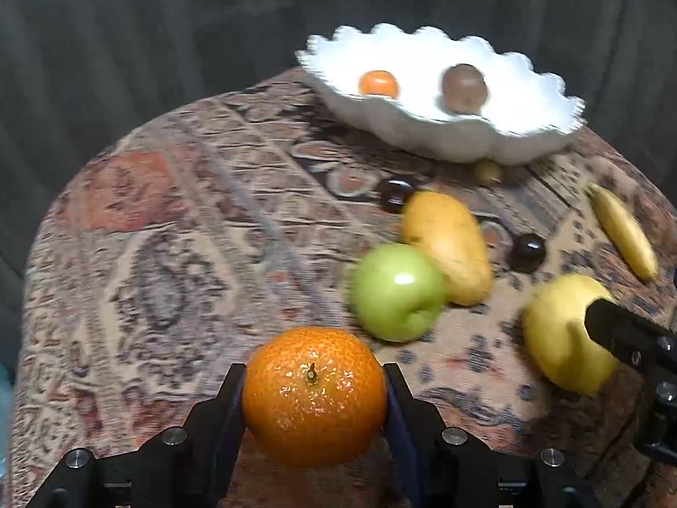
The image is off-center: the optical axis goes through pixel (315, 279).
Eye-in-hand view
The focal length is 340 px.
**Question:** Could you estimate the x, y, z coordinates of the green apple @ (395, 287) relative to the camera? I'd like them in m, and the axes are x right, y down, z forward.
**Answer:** [0.037, 0.001, 0.150]

